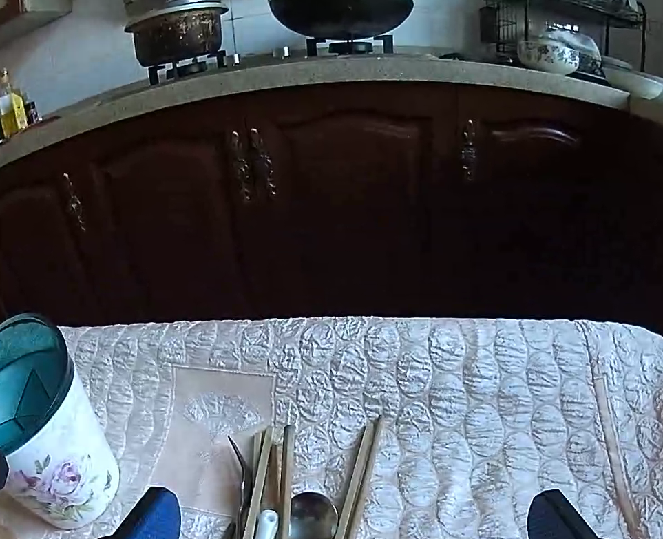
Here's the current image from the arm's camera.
### How much distance separates the camera from point (476, 147)?
[1] 16.8 inches [2] 31.4 inches
2

### What's the z-distance of point (287, 244) from the camera?
[1] 19.8 inches [2] 35.6 inches
2

### Does point (96, 116) lie beyond 72 inches of the camera?
[1] No [2] Yes
1

